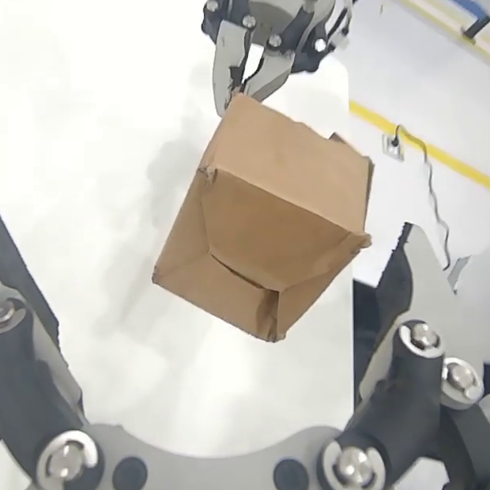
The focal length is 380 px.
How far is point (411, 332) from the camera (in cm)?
8.2
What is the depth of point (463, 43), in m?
2.869
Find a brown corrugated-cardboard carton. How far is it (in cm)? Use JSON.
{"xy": [269, 222], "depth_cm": 15.9}
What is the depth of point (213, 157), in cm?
15.3
